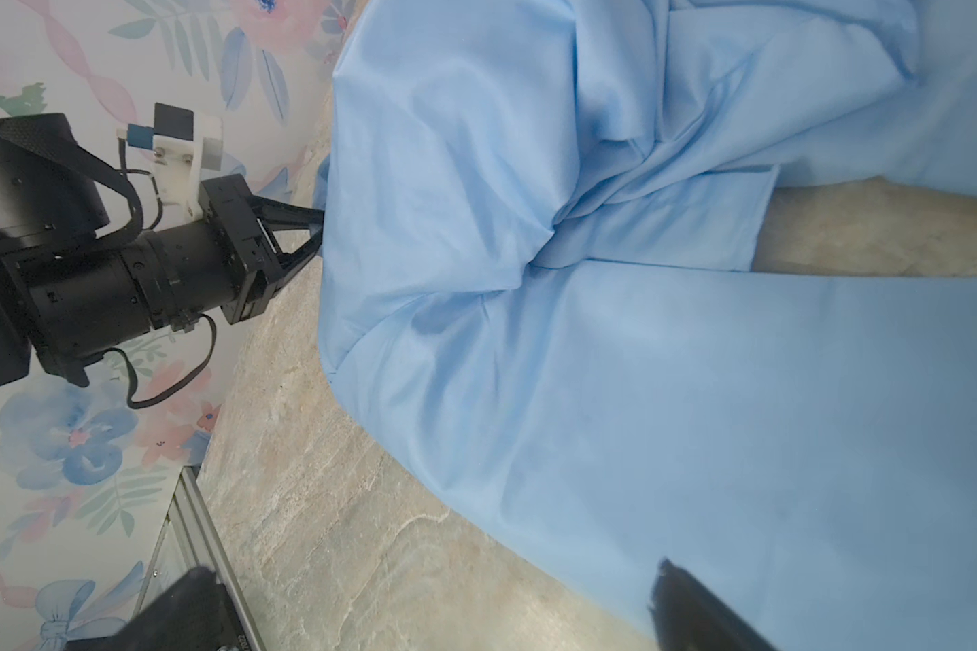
* **approach-axis distance from the gripper tips to the blue cloth at (x=859, y=444):** 7 centimetres.
* **the blue cloth at (x=859, y=444) left/right of gripper:** Right.
